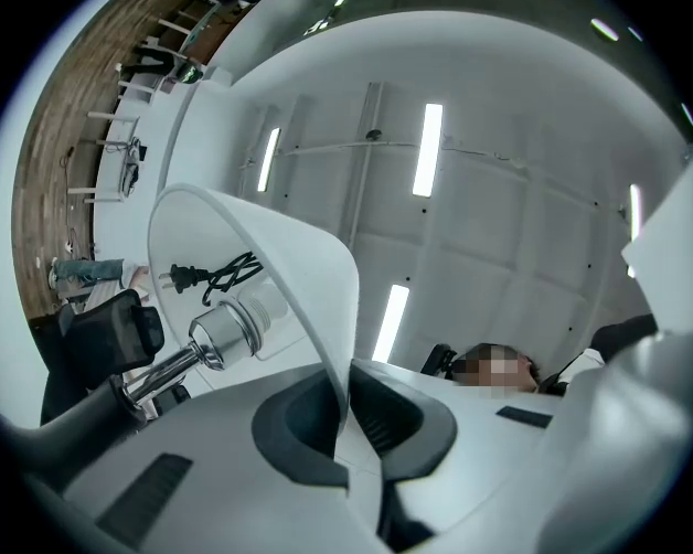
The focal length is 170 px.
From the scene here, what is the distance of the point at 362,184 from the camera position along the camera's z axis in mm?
2395

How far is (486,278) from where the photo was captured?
2024 millimetres

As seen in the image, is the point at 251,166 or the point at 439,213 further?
the point at 251,166

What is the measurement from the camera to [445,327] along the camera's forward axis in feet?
7.693

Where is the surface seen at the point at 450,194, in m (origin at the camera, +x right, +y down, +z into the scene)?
(1.535, -1.214, 2.079)

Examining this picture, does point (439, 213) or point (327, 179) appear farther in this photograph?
point (327, 179)

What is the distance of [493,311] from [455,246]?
3.844 ft

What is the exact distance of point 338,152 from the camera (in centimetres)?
255.0

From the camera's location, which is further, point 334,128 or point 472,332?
point 334,128

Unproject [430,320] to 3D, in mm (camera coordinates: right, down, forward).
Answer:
(1331, 690, 2428)

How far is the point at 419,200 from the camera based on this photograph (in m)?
2.273

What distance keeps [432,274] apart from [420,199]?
1.150 metres

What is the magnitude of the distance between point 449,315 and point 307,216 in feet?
9.670

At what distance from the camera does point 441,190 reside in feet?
6.953

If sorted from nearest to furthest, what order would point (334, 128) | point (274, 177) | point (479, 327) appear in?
point (479, 327) → point (334, 128) → point (274, 177)

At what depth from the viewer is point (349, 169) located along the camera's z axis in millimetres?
2499

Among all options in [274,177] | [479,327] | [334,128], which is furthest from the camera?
[274,177]

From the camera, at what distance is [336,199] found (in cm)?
267.3

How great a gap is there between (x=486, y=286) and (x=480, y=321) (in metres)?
0.554

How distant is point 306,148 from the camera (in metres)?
2.768

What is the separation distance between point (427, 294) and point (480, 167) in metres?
2.130

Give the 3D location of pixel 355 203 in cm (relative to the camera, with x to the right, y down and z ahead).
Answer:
(15.4, -120.2, 259.2)

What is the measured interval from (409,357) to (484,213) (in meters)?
2.564
